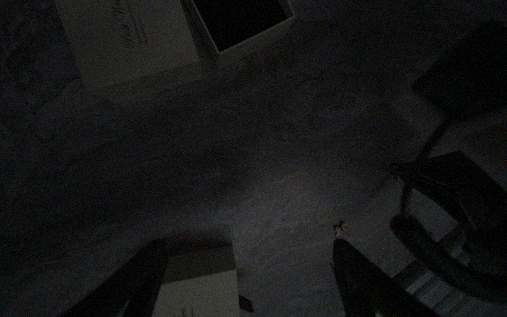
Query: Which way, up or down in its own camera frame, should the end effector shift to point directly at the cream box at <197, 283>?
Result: down
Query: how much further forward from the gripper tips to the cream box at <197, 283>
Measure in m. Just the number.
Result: 0.015
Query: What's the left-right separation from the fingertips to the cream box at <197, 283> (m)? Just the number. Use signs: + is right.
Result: -0.040
